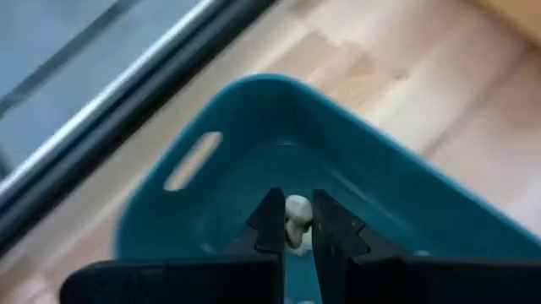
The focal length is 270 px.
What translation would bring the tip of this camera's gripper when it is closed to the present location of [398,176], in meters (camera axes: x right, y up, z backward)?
(0.042, 0.010, -0.003)

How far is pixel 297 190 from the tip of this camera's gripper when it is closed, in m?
0.045

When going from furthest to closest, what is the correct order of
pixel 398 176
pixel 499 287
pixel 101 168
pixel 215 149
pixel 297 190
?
pixel 101 168, pixel 297 190, pixel 215 149, pixel 398 176, pixel 499 287

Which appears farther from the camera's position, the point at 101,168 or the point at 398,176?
the point at 101,168

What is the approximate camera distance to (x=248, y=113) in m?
0.126

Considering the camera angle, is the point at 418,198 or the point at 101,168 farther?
the point at 101,168

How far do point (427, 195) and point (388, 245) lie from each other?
0.189 ft

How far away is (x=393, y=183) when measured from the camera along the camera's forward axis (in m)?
0.122

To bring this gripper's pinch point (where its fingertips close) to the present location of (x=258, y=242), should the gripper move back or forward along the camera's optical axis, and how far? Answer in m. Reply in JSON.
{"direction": "back", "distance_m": 0.045}

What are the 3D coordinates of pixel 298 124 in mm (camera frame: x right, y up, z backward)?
(13, 15, -136)

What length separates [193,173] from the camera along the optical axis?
13.0 centimetres

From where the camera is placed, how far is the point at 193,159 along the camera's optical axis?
133 millimetres

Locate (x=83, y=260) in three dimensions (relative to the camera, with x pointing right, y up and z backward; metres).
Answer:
(-0.115, -0.065, -0.165)

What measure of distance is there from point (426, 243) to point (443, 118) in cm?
7.1

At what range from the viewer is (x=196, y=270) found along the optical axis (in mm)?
35

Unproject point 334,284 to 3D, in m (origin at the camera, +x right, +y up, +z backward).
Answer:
(0.017, -0.036, -0.075)

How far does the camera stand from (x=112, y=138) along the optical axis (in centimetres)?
16.8

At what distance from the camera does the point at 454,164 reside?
0.151 meters

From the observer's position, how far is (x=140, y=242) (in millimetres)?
110

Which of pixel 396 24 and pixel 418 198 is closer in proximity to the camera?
pixel 418 198

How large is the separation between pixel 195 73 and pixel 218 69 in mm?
15

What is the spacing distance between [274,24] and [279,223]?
0.149 m

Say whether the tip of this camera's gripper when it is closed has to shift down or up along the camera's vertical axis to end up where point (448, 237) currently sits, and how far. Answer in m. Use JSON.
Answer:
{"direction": "down", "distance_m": 0.021}

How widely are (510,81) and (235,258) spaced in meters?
0.195

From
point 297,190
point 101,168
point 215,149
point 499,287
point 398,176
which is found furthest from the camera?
point 101,168

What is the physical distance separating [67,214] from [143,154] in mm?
61

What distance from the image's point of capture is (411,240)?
0.142m
